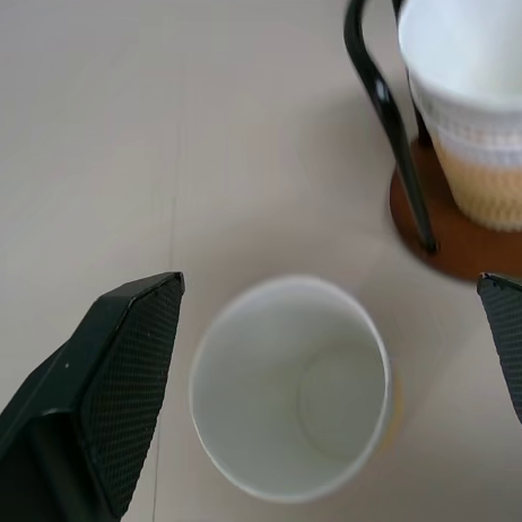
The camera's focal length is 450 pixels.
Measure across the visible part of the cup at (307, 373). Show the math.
Physical span ~ 7.6 cm
Edges: (216, 465), (367, 314)
Apparent span = sqrt((367 - 216)**2 + (465 - 314)**2) = 214 px
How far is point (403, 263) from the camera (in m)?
0.235
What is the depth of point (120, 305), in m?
0.073
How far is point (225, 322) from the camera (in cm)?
17.3
